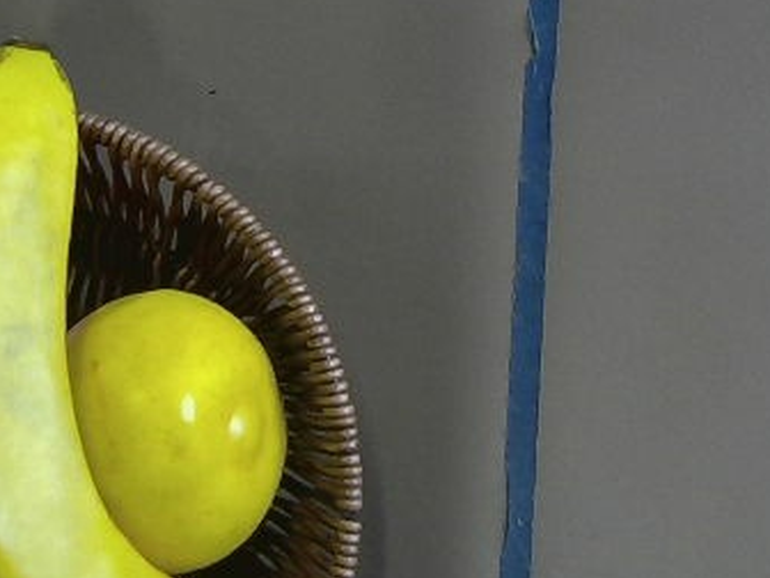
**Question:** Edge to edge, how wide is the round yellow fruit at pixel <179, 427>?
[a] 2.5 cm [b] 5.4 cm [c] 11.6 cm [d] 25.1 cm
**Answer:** b

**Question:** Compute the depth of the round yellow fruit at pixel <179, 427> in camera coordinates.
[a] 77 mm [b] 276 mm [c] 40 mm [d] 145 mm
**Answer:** b

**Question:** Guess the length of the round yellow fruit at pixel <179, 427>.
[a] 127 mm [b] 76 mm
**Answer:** b

